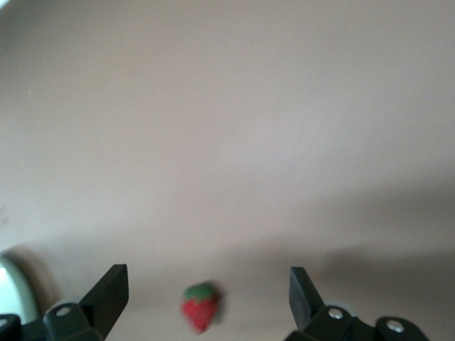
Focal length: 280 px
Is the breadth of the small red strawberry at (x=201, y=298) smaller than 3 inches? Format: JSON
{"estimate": true}
